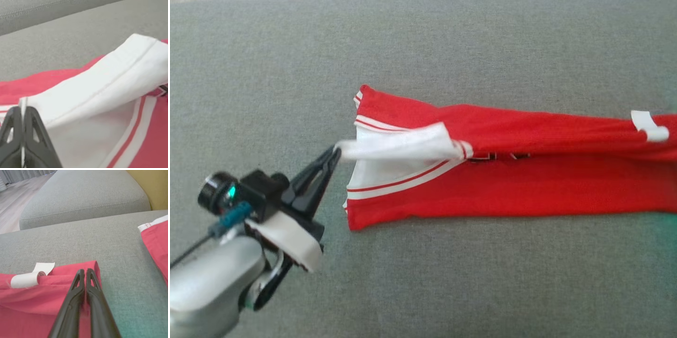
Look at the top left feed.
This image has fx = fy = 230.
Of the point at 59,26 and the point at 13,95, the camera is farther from the point at 59,26.
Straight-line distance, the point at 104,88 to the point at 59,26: 26.2 cm.
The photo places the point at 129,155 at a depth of 19.6 cm.
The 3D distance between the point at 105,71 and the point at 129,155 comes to 7.8 cm.
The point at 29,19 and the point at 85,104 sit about 44.8 cm from each other.
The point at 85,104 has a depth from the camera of 14.4 cm.
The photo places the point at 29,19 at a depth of 53.7 cm.
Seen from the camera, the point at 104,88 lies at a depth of 15.3 cm.
